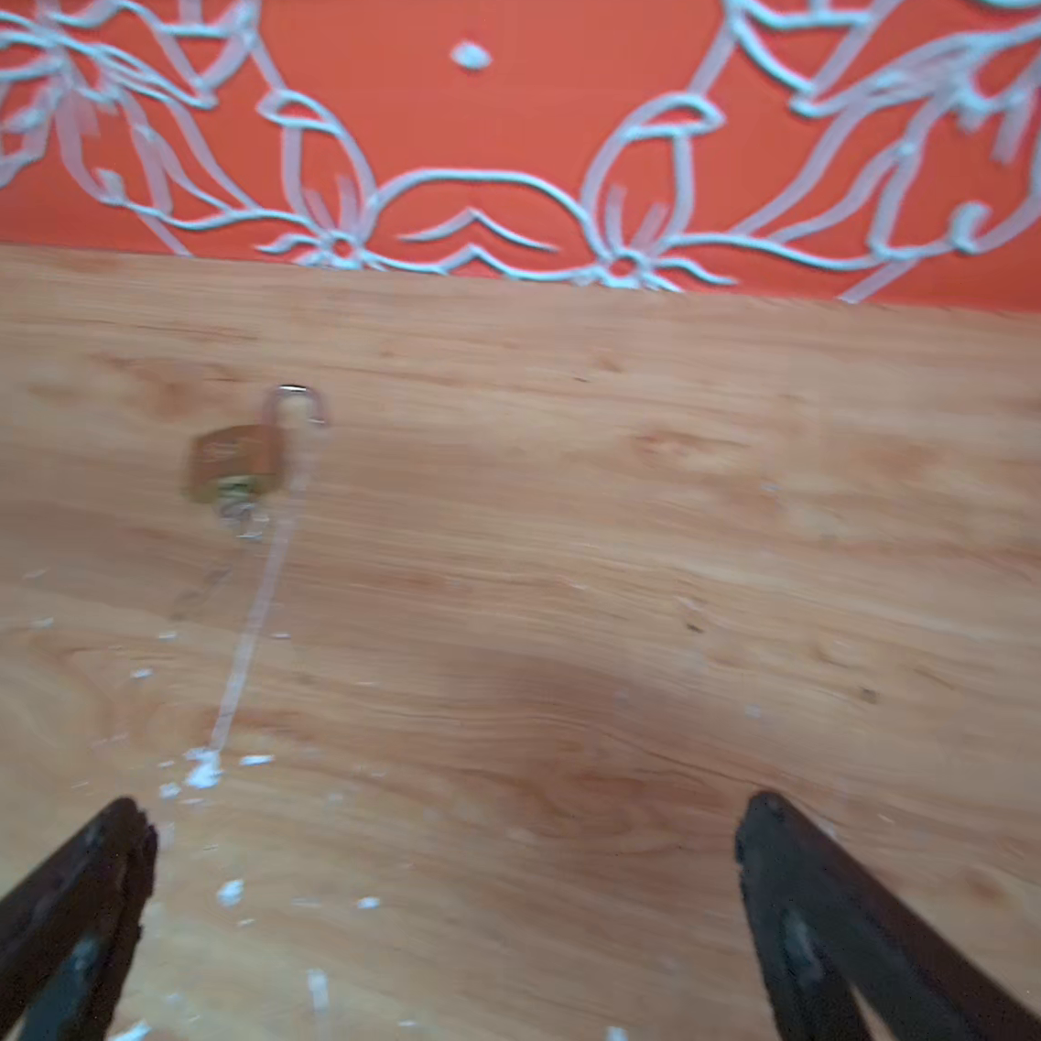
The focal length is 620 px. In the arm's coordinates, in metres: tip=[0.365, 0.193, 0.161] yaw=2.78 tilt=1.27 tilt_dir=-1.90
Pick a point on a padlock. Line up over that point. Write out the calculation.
Padlock: pixel (238, 455)
Spot straight below the gripper: (487, 993)
Gap right in the image ≈ -0.123 m
Gap up in the image ≈ 0.222 m
Image right, in the arm's axes = (cos(yaw), sin(yaw)) = (cos(2.78), sin(2.78)) = (-0.935, 0.354)
Image up, in the arm's axes = (-sin(yaw), cos(yaw)) = (-0.354, -0.935)
Move = gap right × image right + gap up × image up = -0.123 × (-0.935, 0.354) + 0.222 × (-0.354, -0.935) = (0.036, -0.251) m
Target = tip + move = (0.365, 0.193) + (0.036, -0.251) = (0.401, -0.058) m
Length of the move = √(0.036² + (-0.251)²) = 0.254 m
Lined up before moving (within 0.02 m)? 0.254 ≥ 0.02, so no
